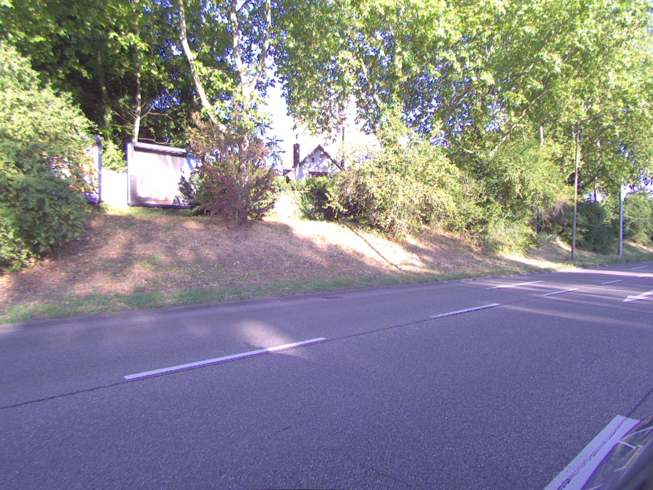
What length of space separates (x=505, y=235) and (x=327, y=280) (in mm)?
17596

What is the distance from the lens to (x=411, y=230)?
20.3m

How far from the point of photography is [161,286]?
1051 centimetres

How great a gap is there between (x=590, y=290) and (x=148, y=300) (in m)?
13.1

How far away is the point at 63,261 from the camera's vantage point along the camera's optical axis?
418 inches

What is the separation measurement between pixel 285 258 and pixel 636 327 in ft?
33.7

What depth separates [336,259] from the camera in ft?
54.2

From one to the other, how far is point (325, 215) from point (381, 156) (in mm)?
7956

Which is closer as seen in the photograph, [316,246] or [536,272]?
[316,246]

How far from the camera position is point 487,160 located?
1150 inches

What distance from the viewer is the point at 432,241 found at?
23.9 m

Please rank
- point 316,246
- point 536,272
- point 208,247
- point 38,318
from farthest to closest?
1. point 536,272
2. point 316,246
3. point 208,247
4. point 38,318

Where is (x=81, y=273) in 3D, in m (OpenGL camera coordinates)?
(-6.44, -0.72, -10.34)

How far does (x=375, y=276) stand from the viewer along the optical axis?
14.6 m

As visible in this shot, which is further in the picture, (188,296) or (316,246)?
(316,246)

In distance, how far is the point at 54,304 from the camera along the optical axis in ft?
25.9

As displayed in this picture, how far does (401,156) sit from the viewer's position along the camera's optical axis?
64.7 feet

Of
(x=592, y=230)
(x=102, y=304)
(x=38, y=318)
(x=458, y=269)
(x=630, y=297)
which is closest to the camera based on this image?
(x=38, y=318)

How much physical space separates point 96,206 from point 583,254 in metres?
35.9

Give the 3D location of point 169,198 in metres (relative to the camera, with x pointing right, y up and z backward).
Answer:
(-7.84, 2.21, -19.74)

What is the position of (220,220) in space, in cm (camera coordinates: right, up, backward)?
(-448, 99, -1684)

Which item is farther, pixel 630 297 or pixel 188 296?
pixel 630 297

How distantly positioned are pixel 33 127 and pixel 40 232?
93.0 inches
